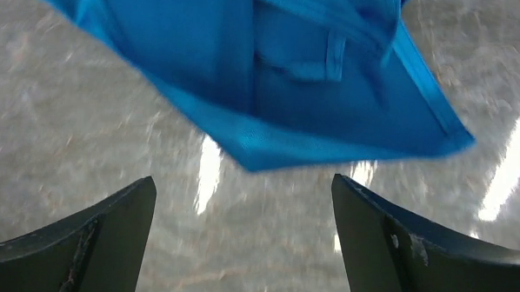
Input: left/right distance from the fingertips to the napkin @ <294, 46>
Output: Right by 2.7 cm
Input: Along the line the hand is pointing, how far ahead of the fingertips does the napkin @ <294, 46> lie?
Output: ~7.3 cm
